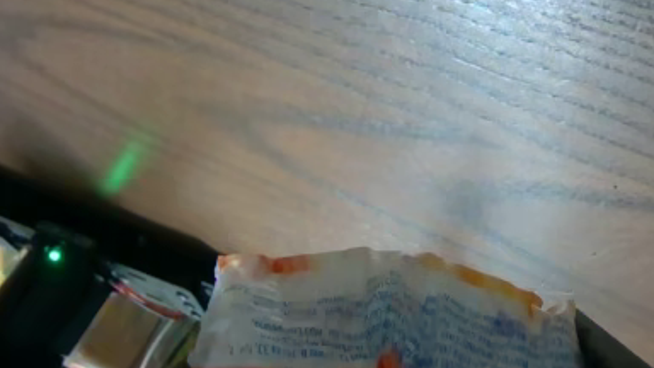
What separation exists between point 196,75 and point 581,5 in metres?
0.141

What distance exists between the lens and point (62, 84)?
26.3cm

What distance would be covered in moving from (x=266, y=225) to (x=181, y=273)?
11.1 centimetres

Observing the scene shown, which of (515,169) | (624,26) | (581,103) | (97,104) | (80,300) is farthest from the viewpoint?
(80,300)

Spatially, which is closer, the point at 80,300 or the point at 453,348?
the point at 453,348

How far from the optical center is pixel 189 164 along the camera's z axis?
0.279 metres

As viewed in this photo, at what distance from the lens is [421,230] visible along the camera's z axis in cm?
23.8

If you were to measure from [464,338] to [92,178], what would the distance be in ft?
1.049

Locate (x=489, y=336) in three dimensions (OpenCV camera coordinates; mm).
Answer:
(23, 22, 78)

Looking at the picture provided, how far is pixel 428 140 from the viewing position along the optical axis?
0.186 meters

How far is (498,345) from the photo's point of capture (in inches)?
3.02

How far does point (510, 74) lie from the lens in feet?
0.479

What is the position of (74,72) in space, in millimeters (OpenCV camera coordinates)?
(-108, -49, 249)

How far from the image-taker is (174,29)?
0.632ft

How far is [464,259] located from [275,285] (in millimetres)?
177

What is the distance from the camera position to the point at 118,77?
23.7cm

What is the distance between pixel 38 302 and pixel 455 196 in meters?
0.313

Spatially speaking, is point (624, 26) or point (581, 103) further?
point (581, 103)

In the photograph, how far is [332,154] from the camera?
218mm

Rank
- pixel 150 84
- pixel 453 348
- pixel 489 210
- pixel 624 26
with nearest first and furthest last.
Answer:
pixel 453 348 < pixel 624 26 < pixel 489 210 < pixel 150 84

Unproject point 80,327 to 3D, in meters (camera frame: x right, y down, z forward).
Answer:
(-0.169, 0.100, 0.409)
